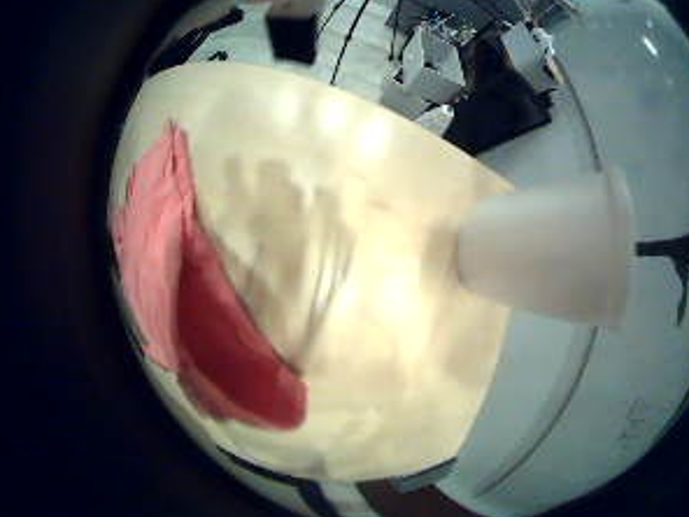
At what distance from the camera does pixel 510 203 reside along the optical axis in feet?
0.42

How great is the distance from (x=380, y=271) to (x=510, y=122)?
1.08 metres

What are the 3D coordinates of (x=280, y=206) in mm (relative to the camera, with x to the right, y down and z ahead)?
(-68, -50, 183)

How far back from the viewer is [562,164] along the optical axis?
10.16 inches

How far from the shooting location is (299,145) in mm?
175

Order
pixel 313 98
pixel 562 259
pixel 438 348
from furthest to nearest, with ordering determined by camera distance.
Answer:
1. pixel 438 348
2. pixel 313 98
3. pixel 562 259

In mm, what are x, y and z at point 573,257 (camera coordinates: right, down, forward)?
(166, 13, 56)

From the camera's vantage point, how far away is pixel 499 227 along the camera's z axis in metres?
0.14

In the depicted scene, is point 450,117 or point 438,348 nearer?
point 438,348

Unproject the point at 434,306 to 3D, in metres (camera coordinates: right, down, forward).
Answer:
(0.115, 0.070, 0.217)

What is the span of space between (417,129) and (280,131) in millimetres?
177

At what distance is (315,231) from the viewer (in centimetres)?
19.0

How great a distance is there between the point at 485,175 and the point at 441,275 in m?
0.19

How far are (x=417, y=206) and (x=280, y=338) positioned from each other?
22.6 centimetres

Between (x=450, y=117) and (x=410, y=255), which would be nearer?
(x=410, y=255)

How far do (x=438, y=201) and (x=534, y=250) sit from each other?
0.450ft

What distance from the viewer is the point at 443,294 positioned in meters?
0.22

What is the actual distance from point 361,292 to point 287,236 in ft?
0.32

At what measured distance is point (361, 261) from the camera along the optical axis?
0.20 metres

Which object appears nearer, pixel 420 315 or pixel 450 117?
pixel 420 315

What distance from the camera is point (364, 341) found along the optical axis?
0.693 feet

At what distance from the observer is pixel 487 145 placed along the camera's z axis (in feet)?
2.27

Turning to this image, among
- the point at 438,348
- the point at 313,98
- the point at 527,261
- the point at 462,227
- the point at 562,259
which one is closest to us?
the point at 562,259
